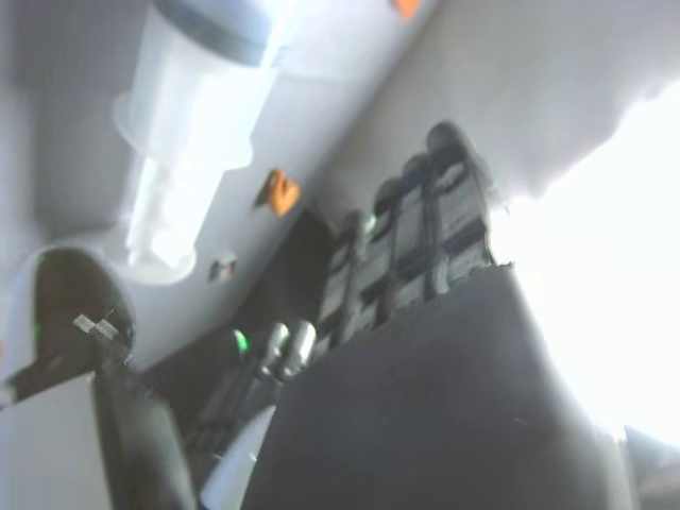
Work out whether the surface at <135, 85> or the surface at <305, 108> is the more distant one. Reply in plain English.
Of the surface at <135, 85> and the surface at <305, 108>, the one with the larger depth is the surface at <305, 108>.
Tell me how far into the scene the surface at <125, 145> sits, measured from the camera. Reply in plain English.
The surface at <125, 145> appears at a camera distance of 9.6 inches.
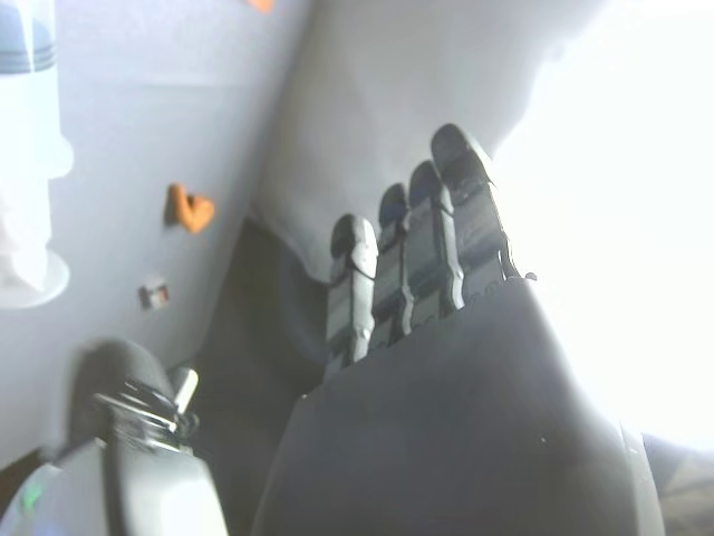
Work out whether the surface at <326, 213> or the surface at <386, 78> is the more distant one. Reply in plain English.
Of the surface at <326, 213> and the surface at <386, 78>, the one with the larger depth is the surface at <326, 213>.
Tell me how far into the scene the surface at <113, 193> sits, measured from the camera. Reply in plain English.
The surface at <113, 193> appears at a camera distance of 14.1 inches.
